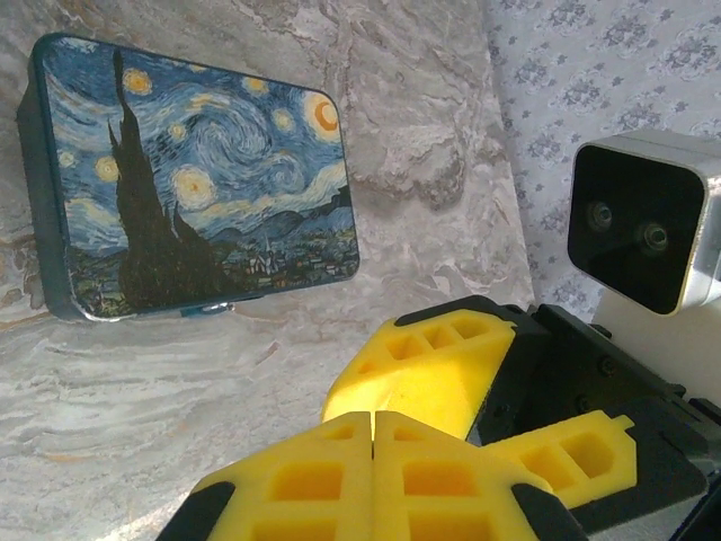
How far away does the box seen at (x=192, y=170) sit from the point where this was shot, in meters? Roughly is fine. 0.23
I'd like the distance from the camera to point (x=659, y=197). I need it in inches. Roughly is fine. 4
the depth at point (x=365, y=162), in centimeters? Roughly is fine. 43
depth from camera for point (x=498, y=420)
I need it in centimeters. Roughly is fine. 16
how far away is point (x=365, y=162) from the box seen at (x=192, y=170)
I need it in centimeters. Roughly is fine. 23
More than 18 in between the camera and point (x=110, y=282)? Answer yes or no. no
